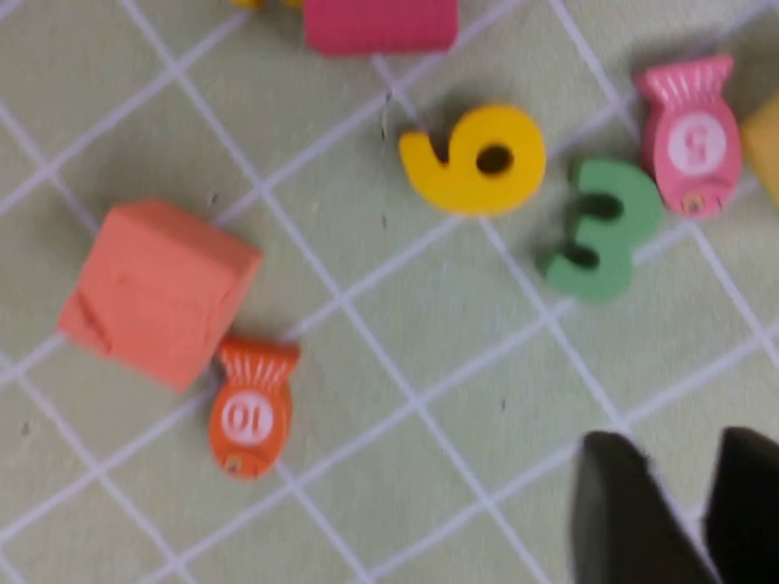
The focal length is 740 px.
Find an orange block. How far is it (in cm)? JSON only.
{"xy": [160, 292], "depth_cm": 18.6}
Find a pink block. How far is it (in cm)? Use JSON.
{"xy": [380, 24], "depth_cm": 17.3}
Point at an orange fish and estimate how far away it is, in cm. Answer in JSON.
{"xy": [250, 408], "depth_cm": 21.7}
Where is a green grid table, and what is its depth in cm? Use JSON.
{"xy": [364, 486], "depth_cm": 23.4}
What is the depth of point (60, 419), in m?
0.233
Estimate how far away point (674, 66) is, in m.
0.197
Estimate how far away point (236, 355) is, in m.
0.214
